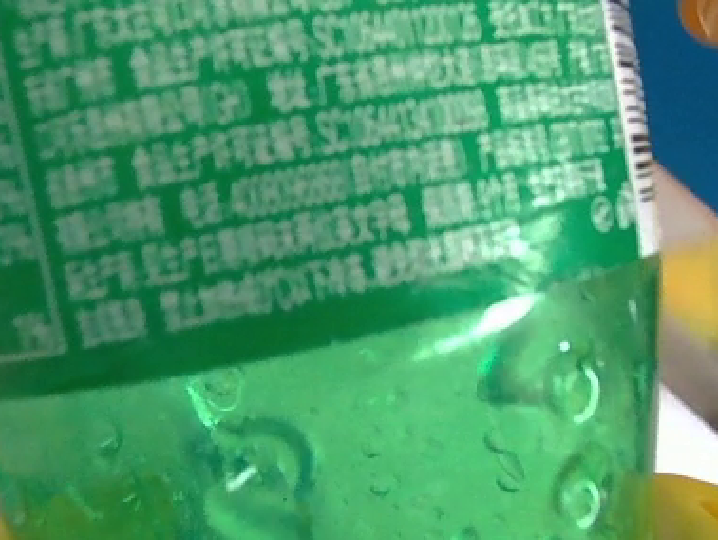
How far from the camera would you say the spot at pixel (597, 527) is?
2.4 inches

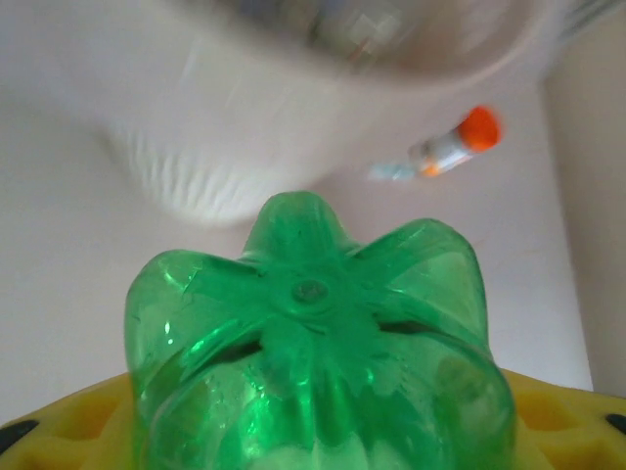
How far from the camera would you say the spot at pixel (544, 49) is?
28.3 inches

